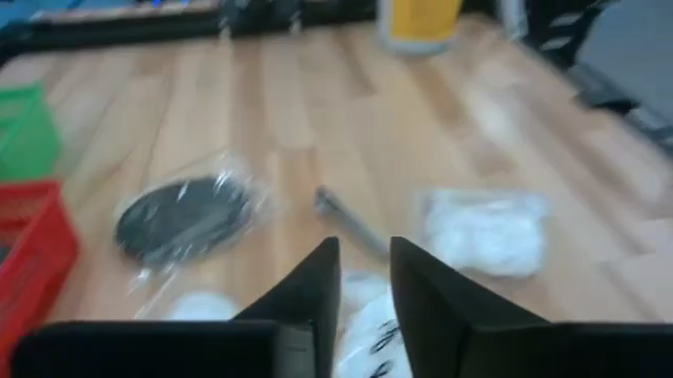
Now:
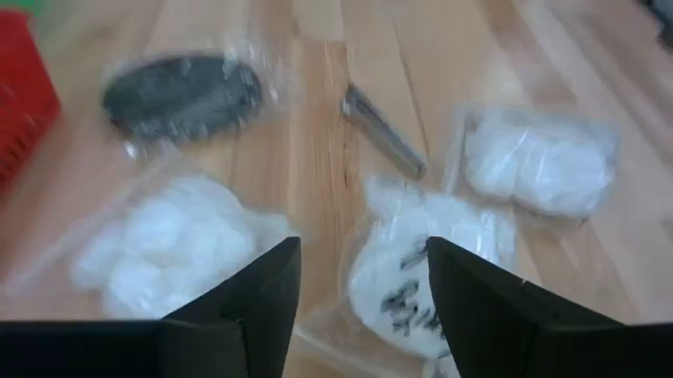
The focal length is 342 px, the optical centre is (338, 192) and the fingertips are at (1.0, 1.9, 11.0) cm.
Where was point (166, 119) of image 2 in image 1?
[169, 242]
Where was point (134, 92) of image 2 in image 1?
[140, 222]
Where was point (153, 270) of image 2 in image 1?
out of view
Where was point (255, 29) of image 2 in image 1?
[238, 147]
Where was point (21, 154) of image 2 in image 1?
[49, 300]
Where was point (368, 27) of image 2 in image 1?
[332, 132]
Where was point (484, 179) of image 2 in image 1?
[444, 254]
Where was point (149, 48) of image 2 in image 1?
[151, 179]
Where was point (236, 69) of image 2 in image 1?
[223, 188]
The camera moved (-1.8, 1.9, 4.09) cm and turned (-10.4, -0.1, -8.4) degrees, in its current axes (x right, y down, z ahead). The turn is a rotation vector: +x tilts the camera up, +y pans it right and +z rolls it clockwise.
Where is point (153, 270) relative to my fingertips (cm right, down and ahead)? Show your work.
Same point in image 1: out of view, so can't triangulate
Depth by eye: about 13.9 cm
Right of the camera = (x - centre x) * depth / focal length = (153 - 338) * 13.9 / 342 = -7.5 cm
Down from the camera = (y - centre y) * depth / focal length = (270 - 192) * 13.9 / 342 = 3.2 cm
Offset = (right, down, depth) - fingertips = (-7.5, 3.2, 13.9) - (1.0, 1.9, 11.0) = (-8.5, 1.3, 2.9) cm
Between the fingers? no
